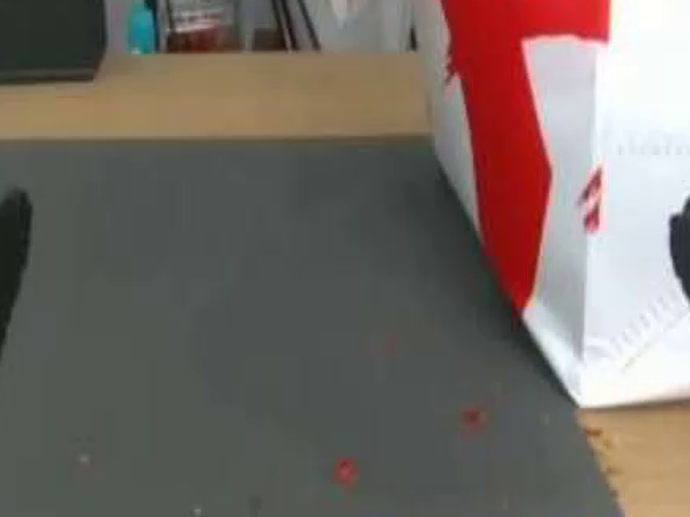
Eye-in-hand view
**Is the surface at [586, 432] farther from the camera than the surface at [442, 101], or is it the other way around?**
the surface at [442, 101]

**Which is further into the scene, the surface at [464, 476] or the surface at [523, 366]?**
the surface at [523, 366]

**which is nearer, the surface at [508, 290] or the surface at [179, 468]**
the surface at [179, 468]

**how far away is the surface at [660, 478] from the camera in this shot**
33 centimeters

